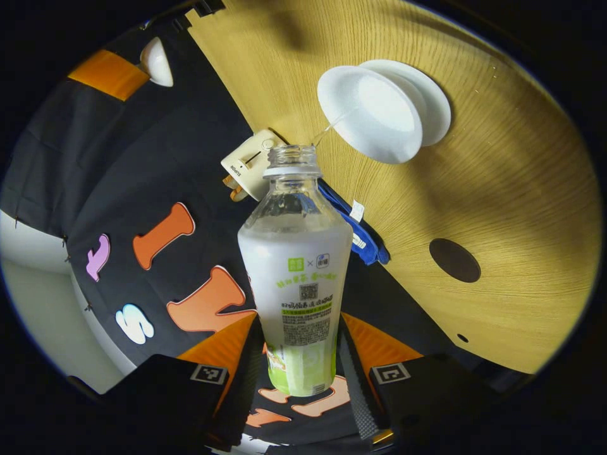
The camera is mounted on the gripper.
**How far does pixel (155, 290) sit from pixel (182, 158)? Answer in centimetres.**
Approx. 53.1 cm.

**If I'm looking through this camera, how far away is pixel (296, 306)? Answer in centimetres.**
Approx. 8.8 cm.

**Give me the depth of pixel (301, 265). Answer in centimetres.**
Approx. 8.3 cm.

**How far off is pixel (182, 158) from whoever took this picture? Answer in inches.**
Approx. 20.2 in.

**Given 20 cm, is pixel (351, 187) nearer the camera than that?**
Nope.

